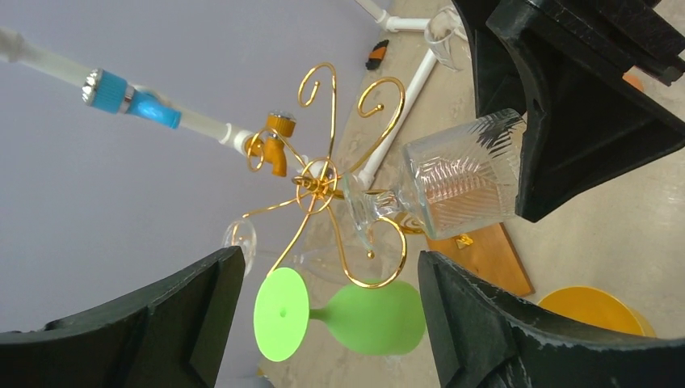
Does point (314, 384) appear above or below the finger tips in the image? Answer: below
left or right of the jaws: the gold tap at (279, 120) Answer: left
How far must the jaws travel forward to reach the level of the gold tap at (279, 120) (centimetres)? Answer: roughly 28.9cm
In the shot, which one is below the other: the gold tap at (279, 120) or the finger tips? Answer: the finger tips
